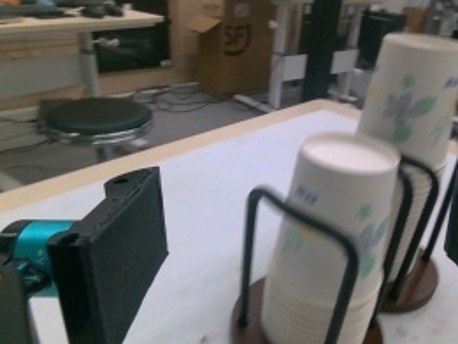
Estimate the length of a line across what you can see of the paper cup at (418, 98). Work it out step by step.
Physical size ~ 5.6 cm
Edges: (370, 87), (454, 106)
Apparent size = sqrt((454 - 370)**2 + (106 - 87)**2) = 86 px
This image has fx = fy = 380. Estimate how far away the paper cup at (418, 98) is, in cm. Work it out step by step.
Depth = focal length * physical size / apparent size = 380 * 5.6 / 86 = 24.7 cm
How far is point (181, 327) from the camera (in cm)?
26.9
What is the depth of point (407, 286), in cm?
31.1
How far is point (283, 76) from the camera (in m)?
2.370
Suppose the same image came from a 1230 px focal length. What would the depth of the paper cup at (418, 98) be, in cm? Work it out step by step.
Depth = focal length * physical size / apparent size = 1230 * 5.6 / 86 = 80.1 cm
